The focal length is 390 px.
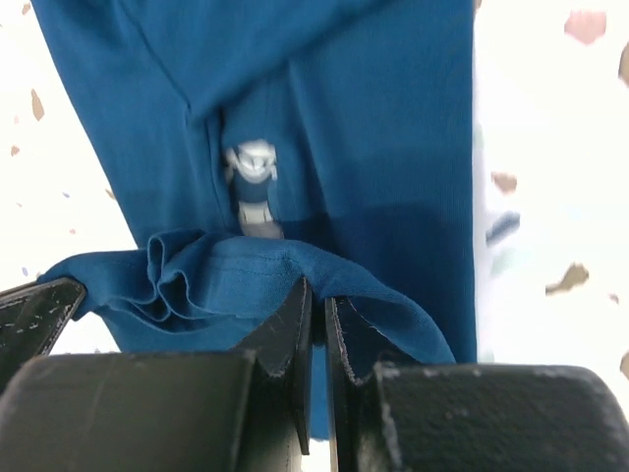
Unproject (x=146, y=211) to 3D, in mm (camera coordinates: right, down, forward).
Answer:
(-108, -19, 236)

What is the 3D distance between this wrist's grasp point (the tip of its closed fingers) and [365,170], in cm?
5.7

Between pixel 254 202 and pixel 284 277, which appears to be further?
pixel 254 202

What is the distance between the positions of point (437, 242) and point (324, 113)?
2.93 inches

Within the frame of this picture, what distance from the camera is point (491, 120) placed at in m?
0.15

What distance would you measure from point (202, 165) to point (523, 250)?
15.7 cm

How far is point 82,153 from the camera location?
0.853 feet

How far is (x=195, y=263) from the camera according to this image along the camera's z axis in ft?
0.55

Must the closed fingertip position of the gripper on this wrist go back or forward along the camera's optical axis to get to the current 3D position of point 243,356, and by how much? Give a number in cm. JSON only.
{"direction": "back", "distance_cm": 11.5}

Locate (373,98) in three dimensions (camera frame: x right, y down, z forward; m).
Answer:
(0.021, -0.059, 0.158)

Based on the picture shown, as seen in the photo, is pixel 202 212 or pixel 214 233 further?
pixel 202 212

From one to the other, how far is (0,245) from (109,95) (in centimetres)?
26.2

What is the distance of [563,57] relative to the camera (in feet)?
0.42

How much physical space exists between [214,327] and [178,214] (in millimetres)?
70

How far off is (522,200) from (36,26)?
0.29m

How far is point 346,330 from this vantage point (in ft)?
0.30

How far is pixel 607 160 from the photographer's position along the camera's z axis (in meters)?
0.14

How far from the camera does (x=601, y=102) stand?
130 millimetres

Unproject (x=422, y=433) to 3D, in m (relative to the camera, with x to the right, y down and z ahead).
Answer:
(0.008, 0.015, 0.029)

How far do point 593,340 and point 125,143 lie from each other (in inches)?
10.06

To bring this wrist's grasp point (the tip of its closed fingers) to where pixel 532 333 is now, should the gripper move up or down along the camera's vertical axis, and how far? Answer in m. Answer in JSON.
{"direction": "down", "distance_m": 0.024}

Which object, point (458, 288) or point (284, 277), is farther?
point (458, 288)

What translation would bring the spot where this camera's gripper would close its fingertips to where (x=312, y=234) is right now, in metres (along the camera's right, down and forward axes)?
(-0.004, -0.022, 0.047)

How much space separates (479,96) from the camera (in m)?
0.14

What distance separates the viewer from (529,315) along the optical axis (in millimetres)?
171

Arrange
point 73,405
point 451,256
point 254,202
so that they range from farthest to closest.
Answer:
point 254,202 → point 451,256 → point 73,405

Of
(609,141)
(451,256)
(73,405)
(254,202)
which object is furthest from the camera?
(254,202)
